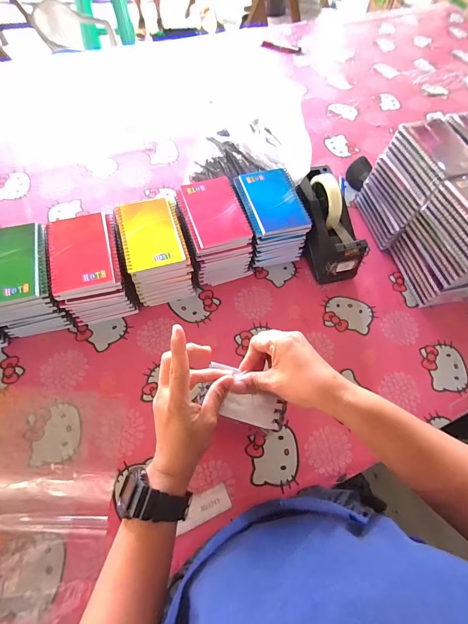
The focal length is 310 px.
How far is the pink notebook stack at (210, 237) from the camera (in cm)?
54.2
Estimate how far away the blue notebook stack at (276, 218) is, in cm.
56.3
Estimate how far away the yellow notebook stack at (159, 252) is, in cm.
52.3
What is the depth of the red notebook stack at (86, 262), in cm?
49.9
